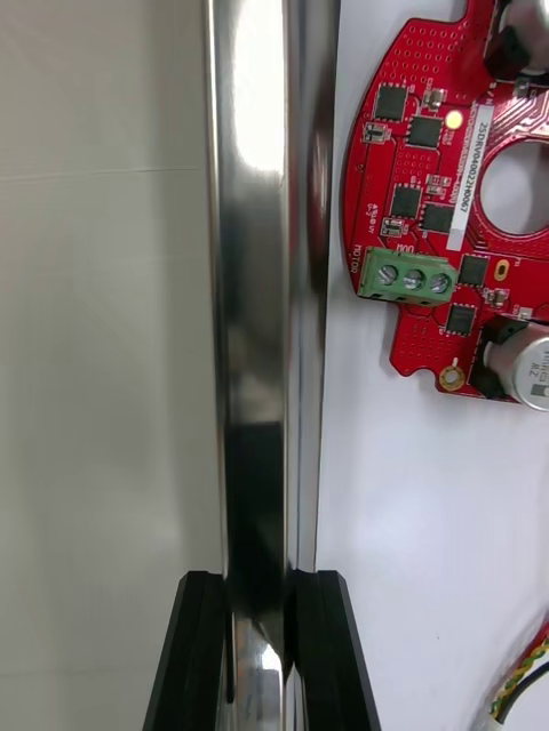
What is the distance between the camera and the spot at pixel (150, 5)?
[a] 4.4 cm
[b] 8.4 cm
b
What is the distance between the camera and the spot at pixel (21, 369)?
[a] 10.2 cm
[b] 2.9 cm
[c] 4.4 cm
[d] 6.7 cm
a
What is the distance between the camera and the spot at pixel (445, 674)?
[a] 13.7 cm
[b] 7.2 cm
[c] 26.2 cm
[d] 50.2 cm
a
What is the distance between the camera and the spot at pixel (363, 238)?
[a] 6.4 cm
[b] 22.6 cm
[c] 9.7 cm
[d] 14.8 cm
c
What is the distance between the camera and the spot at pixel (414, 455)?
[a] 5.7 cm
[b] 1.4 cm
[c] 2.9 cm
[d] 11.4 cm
d
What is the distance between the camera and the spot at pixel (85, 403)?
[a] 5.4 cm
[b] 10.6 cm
b
